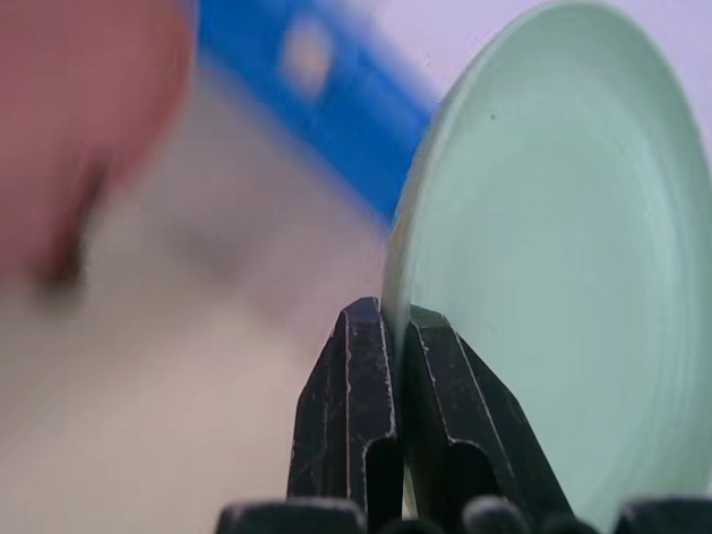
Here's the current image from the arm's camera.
<question>Say which is more distant from the camera: pixel (365, 320) or pixel (358, 439). Answer in JSON.</question>
<answer>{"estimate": "pixel (365, 320)"}</answer>
<question>What's the z-distance of pixel (626, 18) from the camera (centimeters)? Roughly is fine. Answer in JSON.</question>
<answer>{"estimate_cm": 14}</answer>
<question>Work out how far pixel (472, 214) is from the camera's viewpoint. (in centimeters) Roughly is fine. Answer in JSON.</question>
<answer>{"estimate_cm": 12}</answer>
